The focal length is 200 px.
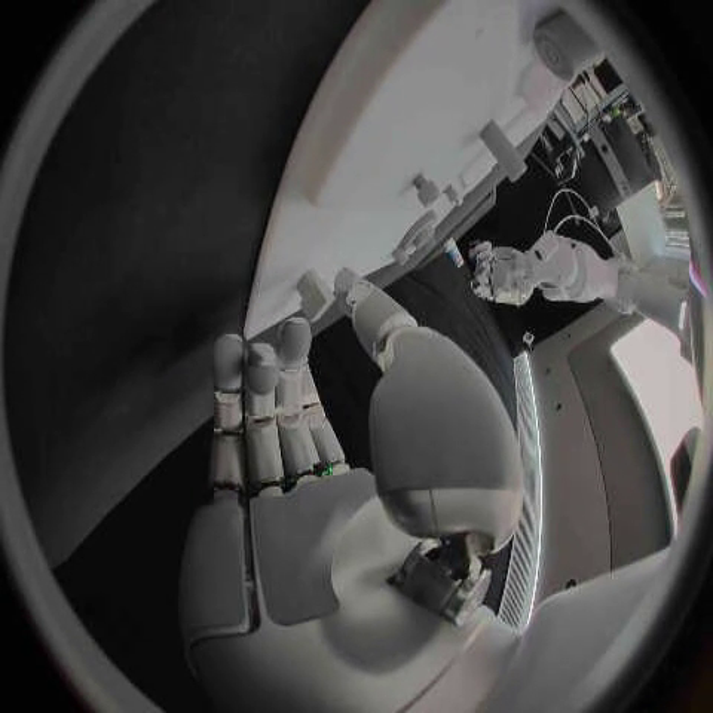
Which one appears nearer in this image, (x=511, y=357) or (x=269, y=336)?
(x=269, y=336)

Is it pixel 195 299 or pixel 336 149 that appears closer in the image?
pixel 336 149

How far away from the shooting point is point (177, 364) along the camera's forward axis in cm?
9.7

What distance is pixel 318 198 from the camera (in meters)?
0.063

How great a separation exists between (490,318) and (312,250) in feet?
8.170

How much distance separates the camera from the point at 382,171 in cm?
7.3

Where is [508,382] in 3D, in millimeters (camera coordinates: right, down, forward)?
(1648, 220, 1693)

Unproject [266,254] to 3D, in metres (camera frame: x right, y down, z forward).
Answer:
(-0.042, -0.041, 0.090)

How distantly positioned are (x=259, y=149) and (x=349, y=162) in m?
0.031

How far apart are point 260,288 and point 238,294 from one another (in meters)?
0.014

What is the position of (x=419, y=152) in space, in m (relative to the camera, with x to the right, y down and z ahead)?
(0.034, -0.082, 0.077)

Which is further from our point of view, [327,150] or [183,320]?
[183,320]

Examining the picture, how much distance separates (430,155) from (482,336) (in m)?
1.951

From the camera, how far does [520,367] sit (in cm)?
191.7

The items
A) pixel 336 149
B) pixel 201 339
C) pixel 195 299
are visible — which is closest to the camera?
pixel 336 149

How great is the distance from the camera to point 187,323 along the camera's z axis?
0.083 meters

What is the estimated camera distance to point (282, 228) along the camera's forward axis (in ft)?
0.272

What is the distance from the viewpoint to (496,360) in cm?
167.4

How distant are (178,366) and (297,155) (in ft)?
0.390

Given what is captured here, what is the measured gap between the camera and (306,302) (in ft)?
0.451

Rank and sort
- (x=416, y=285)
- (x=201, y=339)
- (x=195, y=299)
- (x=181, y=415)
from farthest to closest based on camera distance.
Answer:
1. (x=416, y=285)
2. (x=181, y=415)
3. (x=201, y=339)
4. (x=195, y=299)

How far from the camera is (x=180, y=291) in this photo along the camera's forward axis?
0.216 feet
